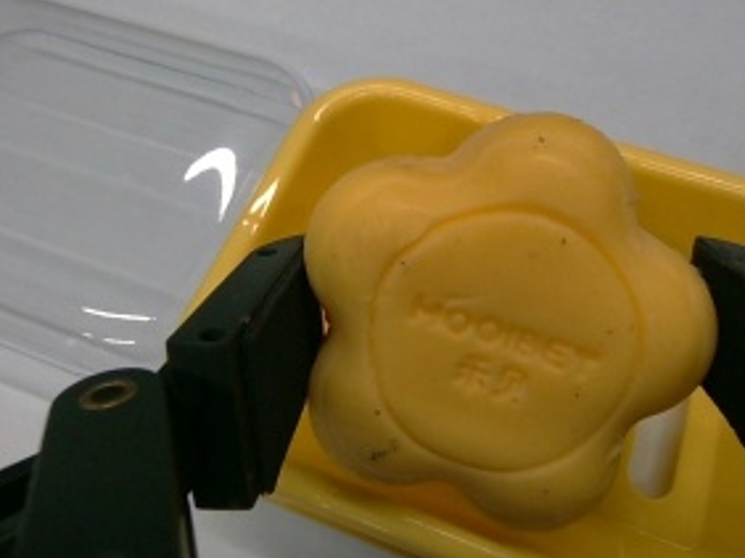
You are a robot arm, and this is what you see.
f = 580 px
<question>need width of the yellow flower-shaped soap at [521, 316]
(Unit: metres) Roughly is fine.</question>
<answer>0.05</answer>
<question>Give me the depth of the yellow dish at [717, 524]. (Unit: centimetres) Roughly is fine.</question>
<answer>12</answer>
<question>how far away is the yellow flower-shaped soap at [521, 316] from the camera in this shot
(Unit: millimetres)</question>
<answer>73</answer>
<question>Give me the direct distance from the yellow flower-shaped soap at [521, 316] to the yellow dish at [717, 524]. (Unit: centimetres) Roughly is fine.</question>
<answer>8</answer>
